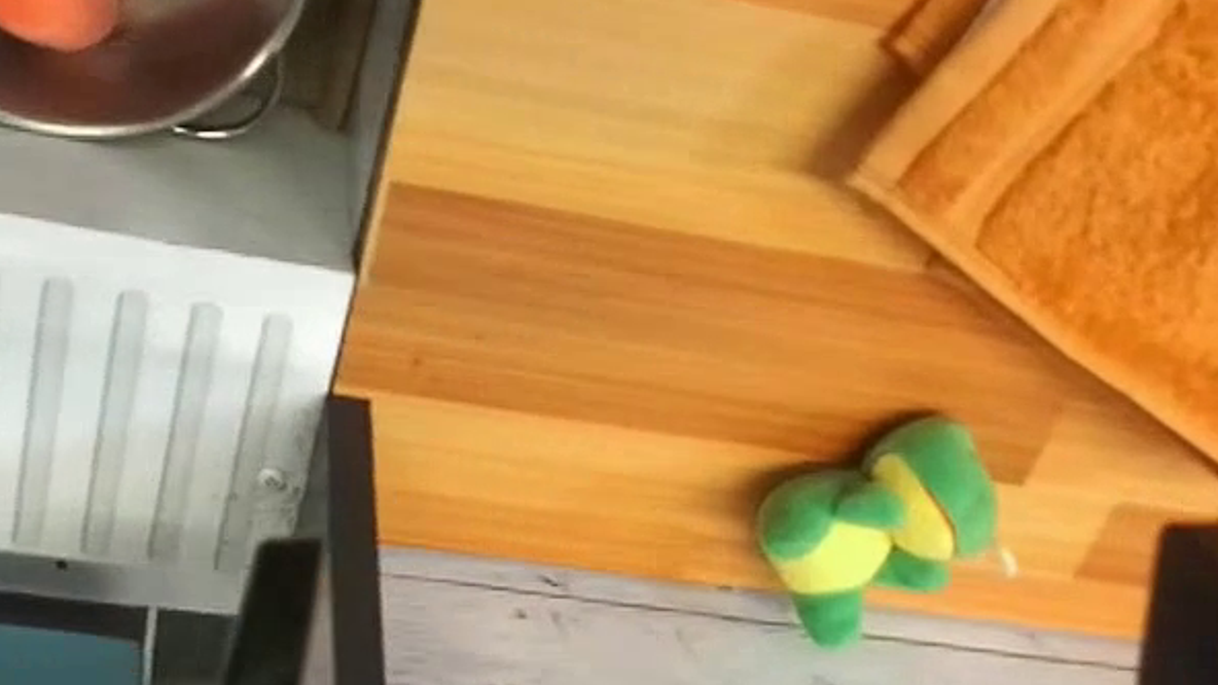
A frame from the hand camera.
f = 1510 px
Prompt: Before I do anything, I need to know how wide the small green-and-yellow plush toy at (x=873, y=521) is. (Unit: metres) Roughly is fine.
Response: It measures about 0.04 metres.

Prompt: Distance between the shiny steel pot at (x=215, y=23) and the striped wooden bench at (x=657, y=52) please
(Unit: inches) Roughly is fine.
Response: About 5 inches.

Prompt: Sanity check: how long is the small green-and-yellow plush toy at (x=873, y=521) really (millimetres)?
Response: Roughly 62 millimetres at its longest.

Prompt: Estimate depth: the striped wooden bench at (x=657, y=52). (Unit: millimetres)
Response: 352 millimetres.

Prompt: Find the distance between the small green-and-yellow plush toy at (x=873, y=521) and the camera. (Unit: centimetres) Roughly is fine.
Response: Its depth is about 40 centimetres.

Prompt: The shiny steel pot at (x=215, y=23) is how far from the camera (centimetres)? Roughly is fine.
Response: 40 centimetres.

